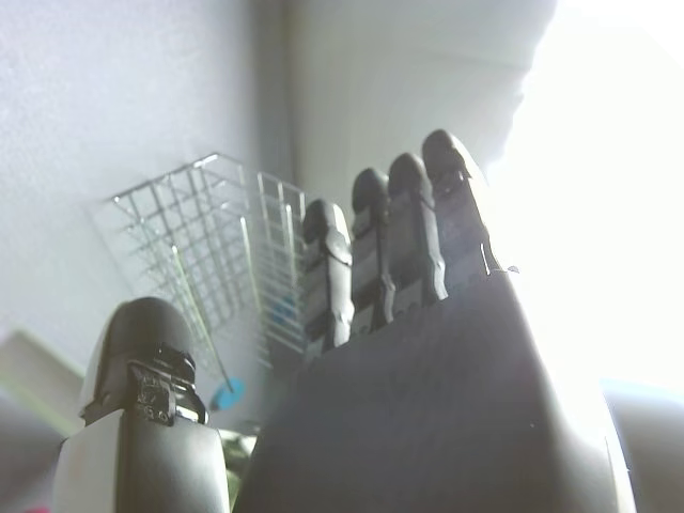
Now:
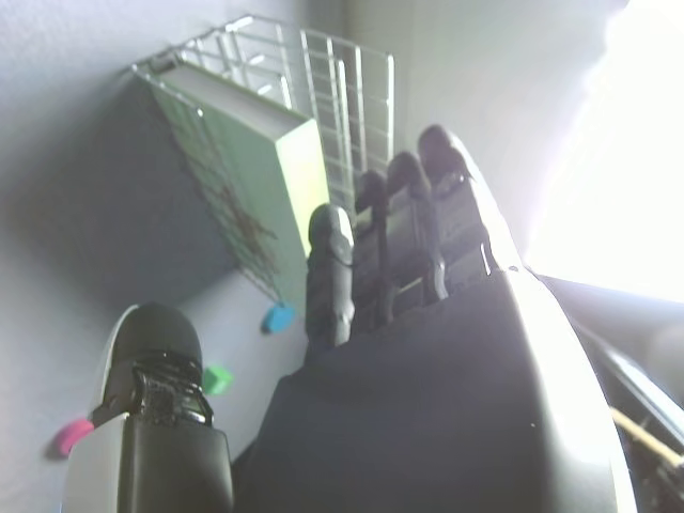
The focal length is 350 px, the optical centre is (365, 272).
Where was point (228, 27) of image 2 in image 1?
[197, 163]
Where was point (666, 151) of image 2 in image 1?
[548, 258]
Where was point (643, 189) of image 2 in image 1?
[536, 285]
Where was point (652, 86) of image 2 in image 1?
[530, 212]
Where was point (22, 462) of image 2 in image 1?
out of view
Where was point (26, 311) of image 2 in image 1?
out of view
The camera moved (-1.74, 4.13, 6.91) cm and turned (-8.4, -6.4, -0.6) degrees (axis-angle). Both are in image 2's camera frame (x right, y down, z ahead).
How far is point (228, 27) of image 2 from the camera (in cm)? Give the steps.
In image 1: (197, 163)
Lens distortion: small
With the camera's turn undone = (197, 163) rotated by (8.4, 6.4, 0.6) degrees = (236, 109)
Parallax in y = 109 − 27 = 82 px
Pixels from centre = 109 − 272 = -163 px
Depth = (focal length × move down − pixels from centre × move ahead) / parallax = (350 × 4.13 − (-163) × 6.91) / 82 = (1445.5 − (-1126.33)) / 82 = 2571.83 / 82 = 31.4 cm
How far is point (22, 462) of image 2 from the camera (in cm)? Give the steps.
In image 1: out of view, so can't triangulate
Depth ≈ 38.3 cm
